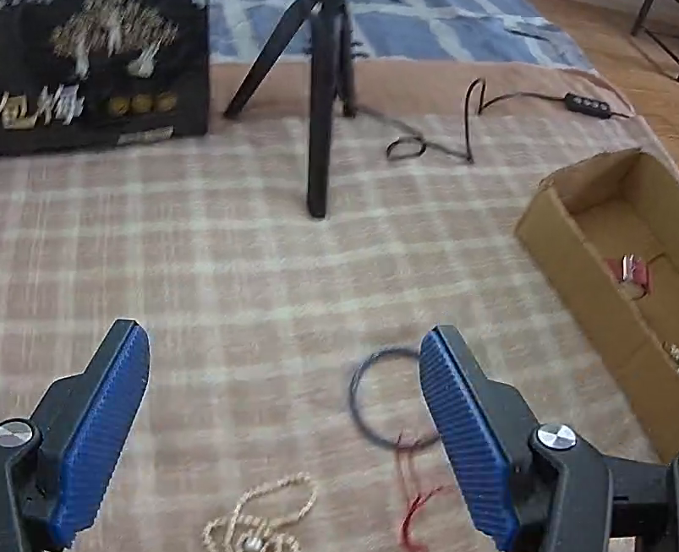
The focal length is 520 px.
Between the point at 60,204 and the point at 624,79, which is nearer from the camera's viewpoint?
the point at 60,204

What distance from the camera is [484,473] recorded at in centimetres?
8.2

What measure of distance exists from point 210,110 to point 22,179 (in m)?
0.181

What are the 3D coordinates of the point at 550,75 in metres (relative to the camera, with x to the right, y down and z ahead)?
(0.283, -0.251, 0.609)

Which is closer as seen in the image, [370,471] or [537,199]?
[370,471]

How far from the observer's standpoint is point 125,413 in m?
0.097

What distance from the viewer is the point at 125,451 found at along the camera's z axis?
10.58 inches

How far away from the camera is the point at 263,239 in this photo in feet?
1.234

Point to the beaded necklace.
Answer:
(251, 536)

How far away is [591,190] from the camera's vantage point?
44.2 centimetres

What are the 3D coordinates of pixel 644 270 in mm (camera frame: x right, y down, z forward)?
(232, 4, 347)

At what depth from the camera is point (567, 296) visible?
1.264ft

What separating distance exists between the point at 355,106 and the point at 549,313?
25.5cm

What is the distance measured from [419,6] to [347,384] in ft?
1.993

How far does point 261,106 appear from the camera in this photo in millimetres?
463

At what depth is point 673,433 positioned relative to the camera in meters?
0.308

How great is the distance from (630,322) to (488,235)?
0.470ft

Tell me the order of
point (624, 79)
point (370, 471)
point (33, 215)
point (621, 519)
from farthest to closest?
1. point (624, 79)
2. point (33, 215)
3. point (370, 471)
4. point (621, 519)
